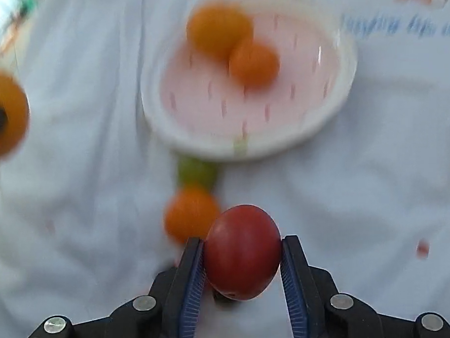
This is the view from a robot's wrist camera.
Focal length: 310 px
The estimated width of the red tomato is 3.0 centimetres.
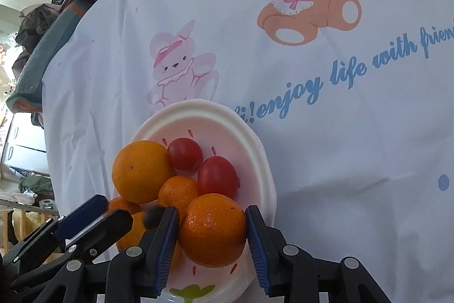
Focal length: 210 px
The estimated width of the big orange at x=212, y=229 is 3.6 centimetres.
